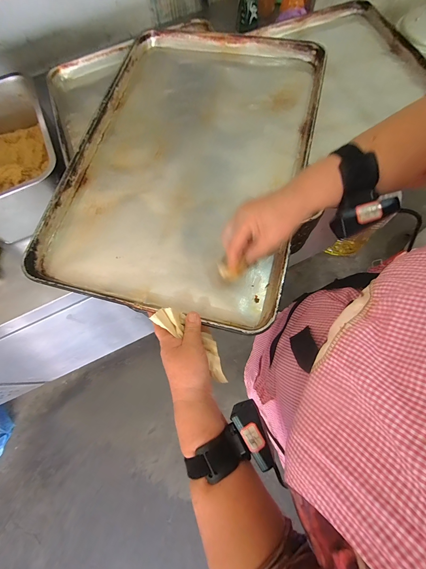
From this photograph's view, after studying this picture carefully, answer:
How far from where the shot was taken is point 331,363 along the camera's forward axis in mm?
235

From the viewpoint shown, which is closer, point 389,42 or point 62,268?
point 62,268

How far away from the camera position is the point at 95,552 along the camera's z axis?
3.594 feet

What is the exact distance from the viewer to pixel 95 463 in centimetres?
116.7

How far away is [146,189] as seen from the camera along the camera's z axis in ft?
1.496

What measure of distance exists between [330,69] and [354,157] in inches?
24.56

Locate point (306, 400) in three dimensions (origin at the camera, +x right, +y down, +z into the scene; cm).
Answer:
(9.0, 11.1, 24.2)

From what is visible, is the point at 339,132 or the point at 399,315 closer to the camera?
the point at 399,315

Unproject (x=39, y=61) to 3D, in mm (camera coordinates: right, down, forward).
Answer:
(-563, -721, 823)

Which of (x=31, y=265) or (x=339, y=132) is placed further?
(x=339, y=132)

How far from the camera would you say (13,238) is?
598 mm

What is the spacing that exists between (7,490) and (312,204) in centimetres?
165.3

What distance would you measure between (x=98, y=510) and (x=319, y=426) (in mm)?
1456

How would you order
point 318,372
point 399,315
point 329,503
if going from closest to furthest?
point 329,503
point 399,315
point 318,372

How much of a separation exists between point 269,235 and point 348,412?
0.678 feet

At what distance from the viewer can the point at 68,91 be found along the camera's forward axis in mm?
612

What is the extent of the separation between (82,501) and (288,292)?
1.415m

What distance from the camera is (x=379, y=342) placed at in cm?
21.4

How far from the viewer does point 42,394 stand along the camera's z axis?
1294 millimetres

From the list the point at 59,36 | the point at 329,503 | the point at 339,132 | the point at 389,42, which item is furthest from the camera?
the point at 59,36

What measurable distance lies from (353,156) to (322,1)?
1.446m

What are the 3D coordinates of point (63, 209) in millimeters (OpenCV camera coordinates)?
(-264, -133, 443)

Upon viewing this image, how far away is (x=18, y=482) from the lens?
1105 millimetres
